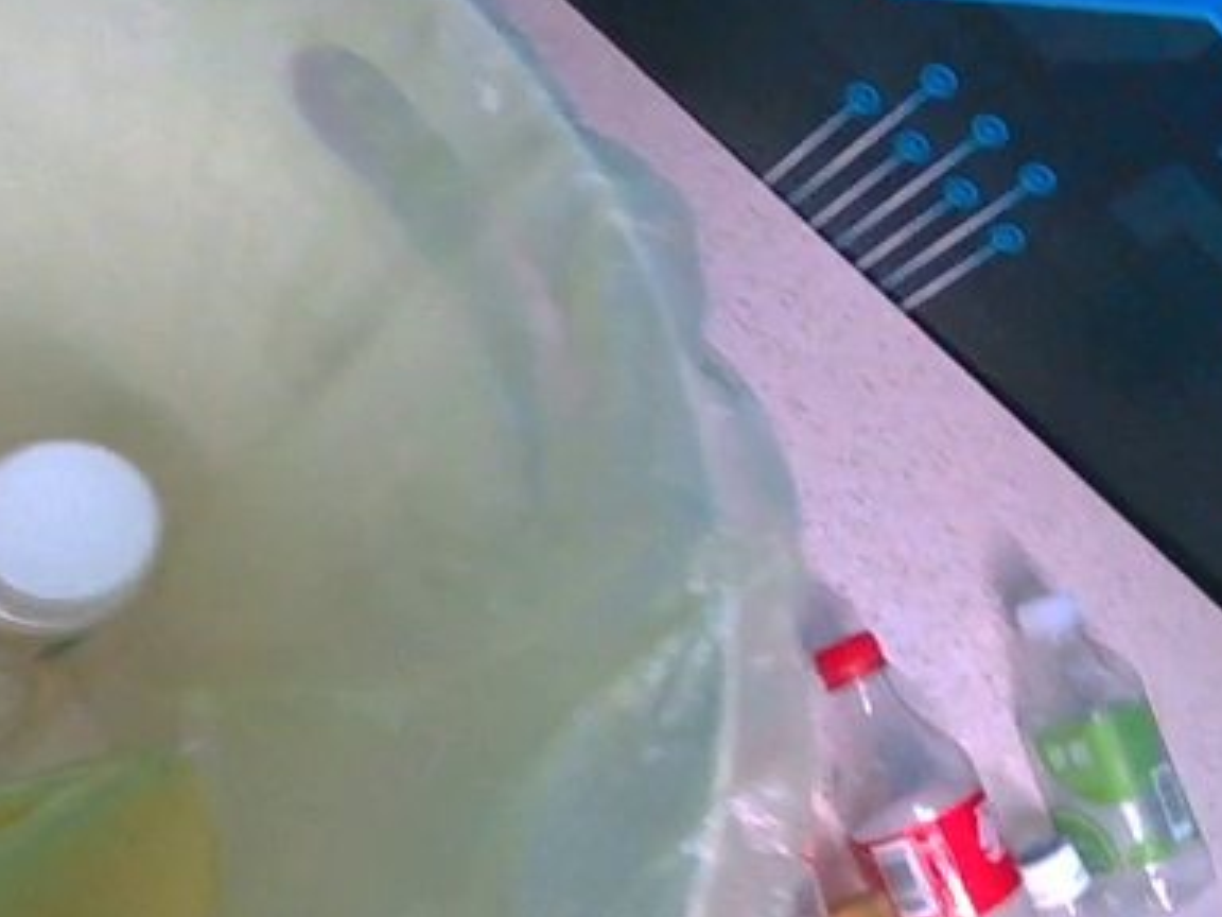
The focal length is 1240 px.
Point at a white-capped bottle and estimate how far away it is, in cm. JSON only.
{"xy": [1109, 781], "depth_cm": 61.0}
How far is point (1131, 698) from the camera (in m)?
0.629
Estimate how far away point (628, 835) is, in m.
0.187
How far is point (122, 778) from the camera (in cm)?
8.5
